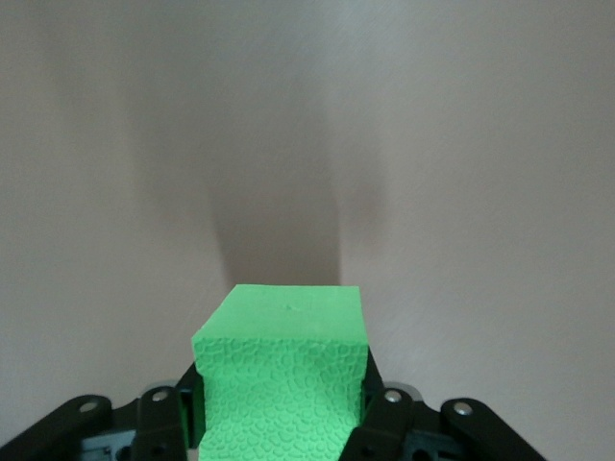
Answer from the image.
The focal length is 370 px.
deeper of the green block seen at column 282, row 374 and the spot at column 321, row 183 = The spot at column 321, row 183
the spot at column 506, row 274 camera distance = 0.216 meters
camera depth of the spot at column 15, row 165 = 0.230 meters
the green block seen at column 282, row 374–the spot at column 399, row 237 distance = 0.121 meters
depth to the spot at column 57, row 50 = 0.219 meters
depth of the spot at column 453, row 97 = 0.207 meters
